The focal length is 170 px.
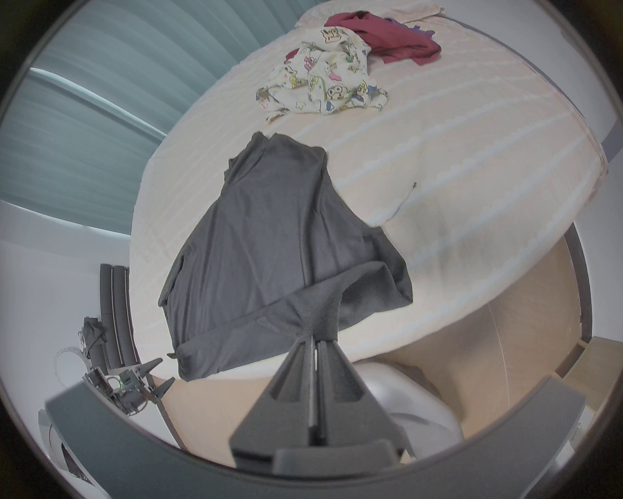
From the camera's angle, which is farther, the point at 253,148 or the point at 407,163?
the point at 253,148

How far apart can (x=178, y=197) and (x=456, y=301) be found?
29.60 inches

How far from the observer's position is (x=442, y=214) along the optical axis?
188 mm

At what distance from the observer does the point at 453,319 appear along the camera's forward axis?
6.82 inches

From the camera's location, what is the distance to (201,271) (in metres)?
0.341

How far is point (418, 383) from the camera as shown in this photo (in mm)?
311

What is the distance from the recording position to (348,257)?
224 mm

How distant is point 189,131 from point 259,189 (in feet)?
2.426

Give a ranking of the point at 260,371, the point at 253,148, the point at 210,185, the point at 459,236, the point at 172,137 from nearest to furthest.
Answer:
the point at 459,236 → the point at 260,371 → the point at 253,148 → the point at 210,185 → the point at 172,137

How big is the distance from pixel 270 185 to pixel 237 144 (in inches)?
8.61

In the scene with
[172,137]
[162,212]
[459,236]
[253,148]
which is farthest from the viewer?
[172,137]

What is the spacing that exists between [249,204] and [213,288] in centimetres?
19.2

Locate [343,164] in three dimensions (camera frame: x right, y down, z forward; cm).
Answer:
(5.4, -13.9, 25.5)

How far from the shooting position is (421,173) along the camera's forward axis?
0.670 ft

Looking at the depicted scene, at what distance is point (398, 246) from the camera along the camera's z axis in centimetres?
20.7

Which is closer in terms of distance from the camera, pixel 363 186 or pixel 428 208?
pixel 428 208

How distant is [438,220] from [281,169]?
0.265 metres

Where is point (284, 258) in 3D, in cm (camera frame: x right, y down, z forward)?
(-4.1, 1.4, 26.3)

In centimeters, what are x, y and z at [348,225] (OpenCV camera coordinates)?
(5.3, -3.4, 23.3)

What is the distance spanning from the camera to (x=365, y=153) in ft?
0.799

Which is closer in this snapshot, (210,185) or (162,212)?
(210,185)

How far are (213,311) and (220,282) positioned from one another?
0.216 ft

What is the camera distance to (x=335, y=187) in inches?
10.05
